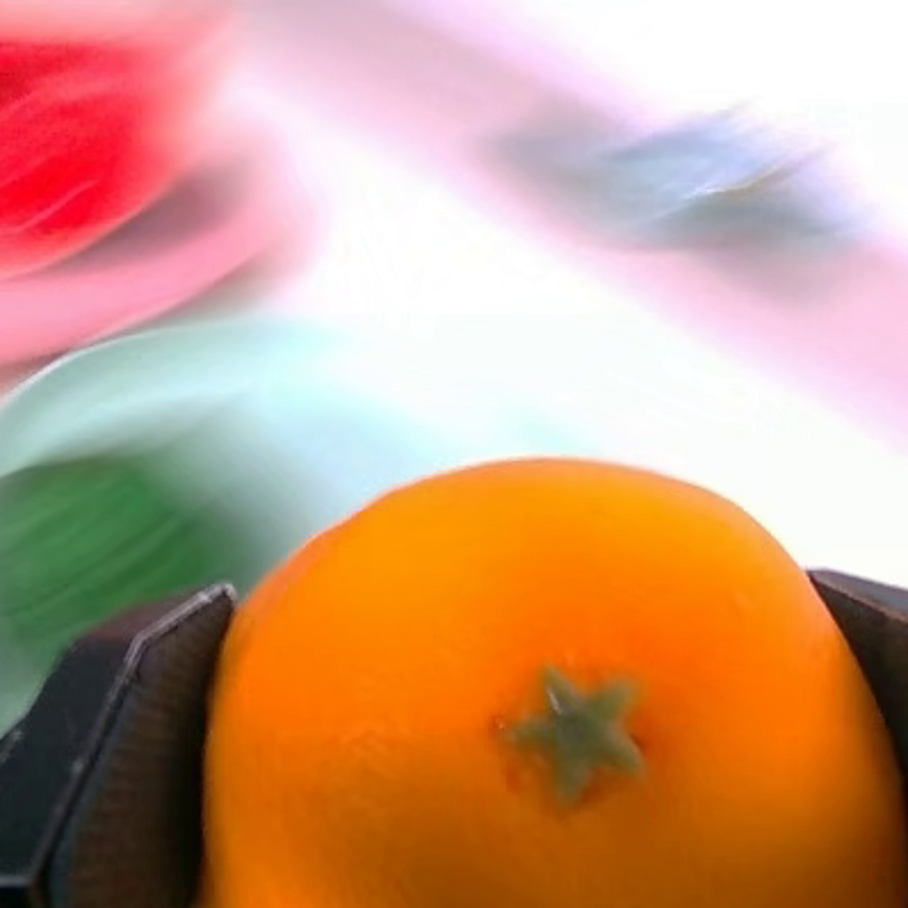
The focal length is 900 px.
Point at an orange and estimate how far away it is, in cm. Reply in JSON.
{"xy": [557, 804], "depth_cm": 7.0}
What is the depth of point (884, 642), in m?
0.08
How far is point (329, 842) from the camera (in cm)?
7.1
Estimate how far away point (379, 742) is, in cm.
7.2
